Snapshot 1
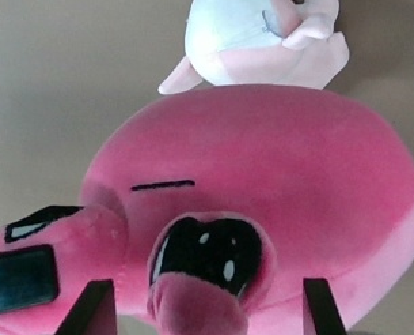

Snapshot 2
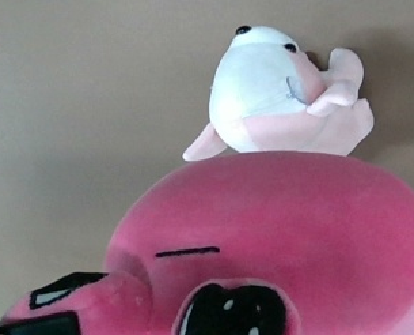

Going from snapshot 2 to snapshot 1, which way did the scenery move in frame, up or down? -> up
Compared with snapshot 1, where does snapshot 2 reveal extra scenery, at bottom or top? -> top
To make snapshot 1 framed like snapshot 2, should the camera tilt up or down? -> up
